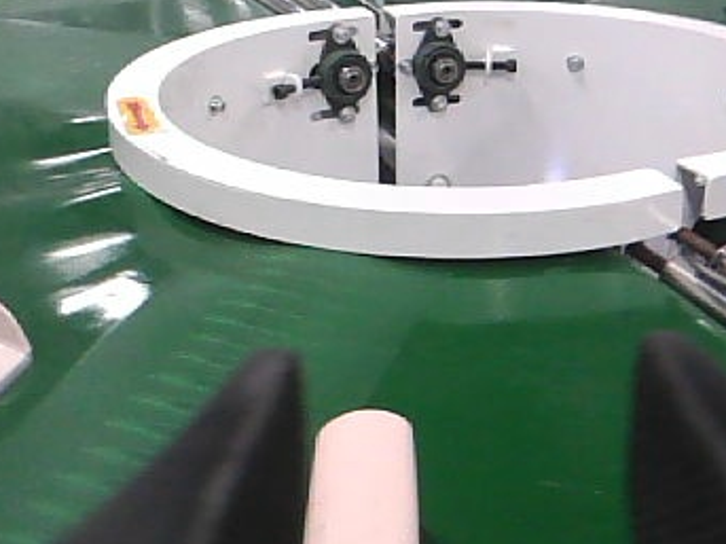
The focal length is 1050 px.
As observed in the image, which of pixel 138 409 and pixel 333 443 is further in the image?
pixel 138 409

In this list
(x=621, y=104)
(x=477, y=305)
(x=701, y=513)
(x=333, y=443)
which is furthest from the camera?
(x=621, y=104)

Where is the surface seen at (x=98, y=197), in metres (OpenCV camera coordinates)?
(-0.186, -0.054, 0.763)

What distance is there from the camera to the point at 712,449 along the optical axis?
0.091m

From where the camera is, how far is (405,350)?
1.870ft

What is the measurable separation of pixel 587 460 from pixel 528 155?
2.376 feet

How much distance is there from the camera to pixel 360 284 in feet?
2.076

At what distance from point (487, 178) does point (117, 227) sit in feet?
1.873

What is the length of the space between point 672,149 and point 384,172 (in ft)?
1.058

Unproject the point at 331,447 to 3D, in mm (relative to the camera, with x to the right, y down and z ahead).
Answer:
(-11, 66, 408)

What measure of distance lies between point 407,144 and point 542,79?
17.0 cm

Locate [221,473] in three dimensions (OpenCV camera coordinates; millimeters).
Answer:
(-12, 17, 94)

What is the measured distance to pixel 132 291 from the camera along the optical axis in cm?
63.7

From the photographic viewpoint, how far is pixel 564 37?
1.131 metres

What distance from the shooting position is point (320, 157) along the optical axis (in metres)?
1.116

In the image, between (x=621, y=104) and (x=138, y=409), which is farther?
(x=621, y=104)

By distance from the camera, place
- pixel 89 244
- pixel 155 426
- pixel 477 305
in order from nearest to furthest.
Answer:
pixel 155 426, pixel 477 305, pixel 89 244

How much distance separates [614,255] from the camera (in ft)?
2.183

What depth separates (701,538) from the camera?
0.093 m

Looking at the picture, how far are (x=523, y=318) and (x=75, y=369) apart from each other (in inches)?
9.49

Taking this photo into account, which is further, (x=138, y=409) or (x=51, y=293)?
(x=51, y=293)

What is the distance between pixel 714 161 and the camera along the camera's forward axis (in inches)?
27.51

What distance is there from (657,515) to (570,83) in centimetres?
108.0
